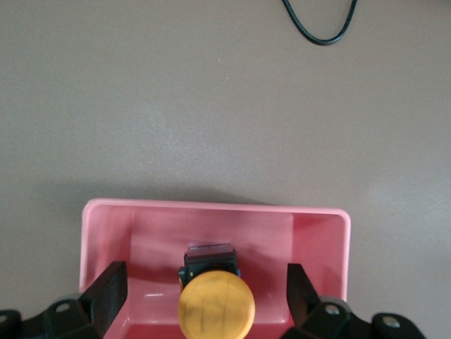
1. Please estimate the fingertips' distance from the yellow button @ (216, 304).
roughly 31 mm
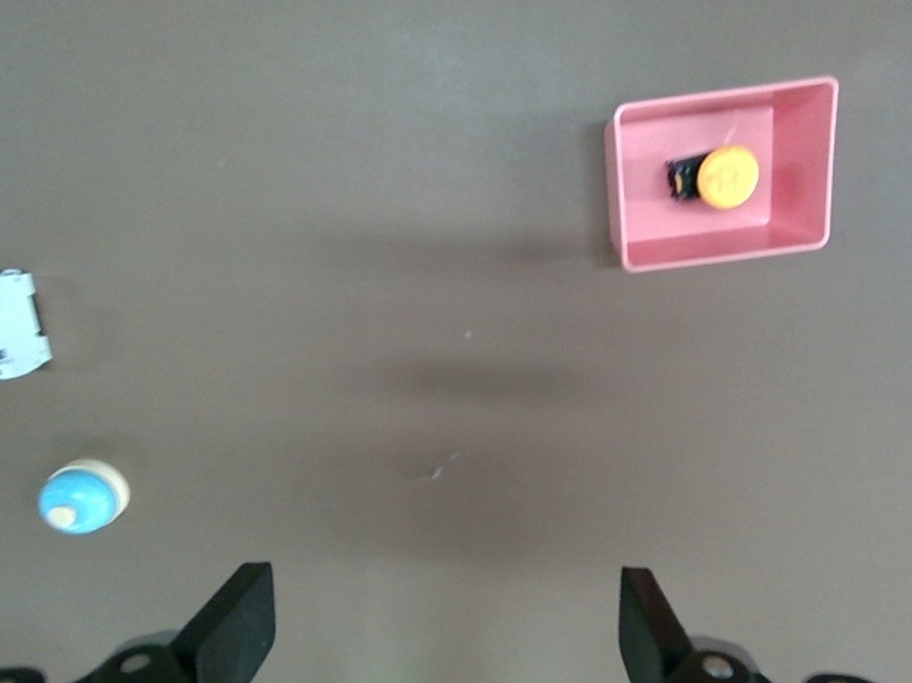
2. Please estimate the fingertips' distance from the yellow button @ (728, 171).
roughly 330 mm
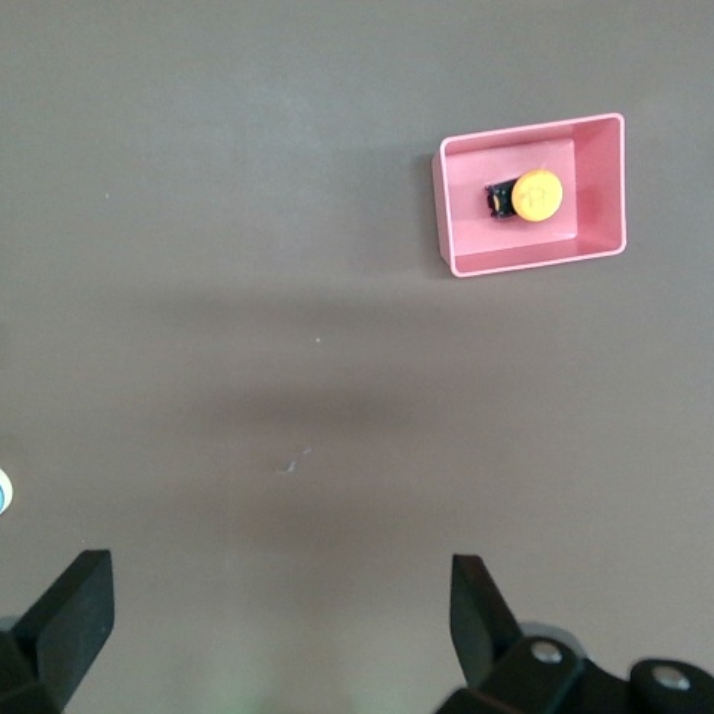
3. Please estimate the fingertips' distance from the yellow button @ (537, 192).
roughly 380 mm
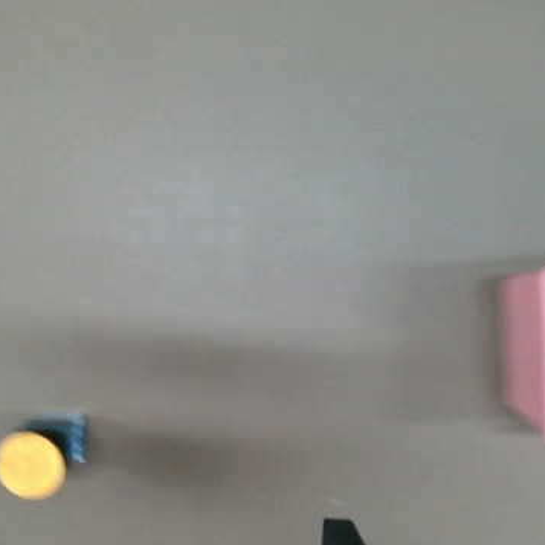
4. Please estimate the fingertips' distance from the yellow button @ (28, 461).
roughly 203 mm
